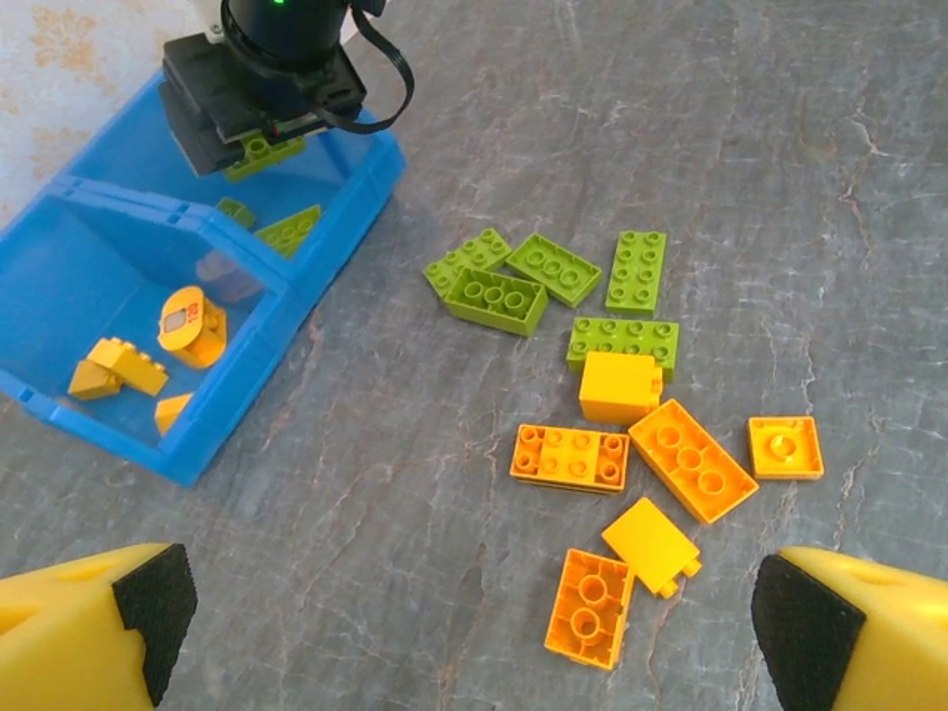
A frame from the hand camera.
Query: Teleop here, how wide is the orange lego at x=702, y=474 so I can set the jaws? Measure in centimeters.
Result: about 3.5 centimeters
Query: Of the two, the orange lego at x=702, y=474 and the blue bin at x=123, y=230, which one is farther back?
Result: the blue bin
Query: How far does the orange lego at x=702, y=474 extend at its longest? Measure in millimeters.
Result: about 64 millimeters
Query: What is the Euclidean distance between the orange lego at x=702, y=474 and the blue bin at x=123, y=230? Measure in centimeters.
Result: about 44.9 centimeters
